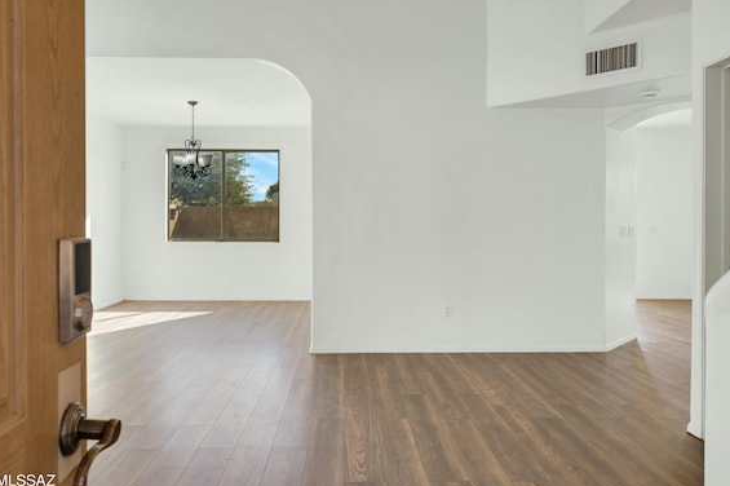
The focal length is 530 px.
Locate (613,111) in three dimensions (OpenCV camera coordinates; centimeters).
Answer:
(264, -140, 559)

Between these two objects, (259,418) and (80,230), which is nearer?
(80,230)

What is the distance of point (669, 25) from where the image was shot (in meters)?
4.30

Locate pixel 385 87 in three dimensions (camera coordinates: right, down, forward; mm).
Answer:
(218, -1654, 5542)

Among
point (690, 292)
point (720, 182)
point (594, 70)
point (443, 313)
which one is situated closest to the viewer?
point (720, 182)

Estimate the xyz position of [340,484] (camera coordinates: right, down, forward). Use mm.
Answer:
(-128, 1244, 2743)

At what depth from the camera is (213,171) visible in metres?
9.47

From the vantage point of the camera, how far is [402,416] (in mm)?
3717

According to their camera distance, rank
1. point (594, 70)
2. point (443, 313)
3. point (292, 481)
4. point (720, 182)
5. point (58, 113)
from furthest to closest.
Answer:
point (443, 313) > point (594, 70) > point (720, 182) > point (292, 481) > point (58, 113)

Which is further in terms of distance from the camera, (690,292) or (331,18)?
(690,292)

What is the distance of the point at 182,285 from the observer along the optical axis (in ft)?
30.7

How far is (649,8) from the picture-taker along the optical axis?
4.14m

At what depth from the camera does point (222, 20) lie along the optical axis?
5304 mm

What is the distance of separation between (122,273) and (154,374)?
5.15 meters

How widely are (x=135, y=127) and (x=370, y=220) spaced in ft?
19.0

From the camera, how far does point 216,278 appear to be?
9.41 meters

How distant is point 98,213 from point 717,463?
8485 mm

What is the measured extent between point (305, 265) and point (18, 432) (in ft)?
29.0

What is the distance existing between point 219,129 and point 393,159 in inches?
194

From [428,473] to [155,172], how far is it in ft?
26.3

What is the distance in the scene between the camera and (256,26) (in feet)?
17.5

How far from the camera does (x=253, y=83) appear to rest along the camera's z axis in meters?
6.39

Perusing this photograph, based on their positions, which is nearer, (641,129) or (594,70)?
(594,70)
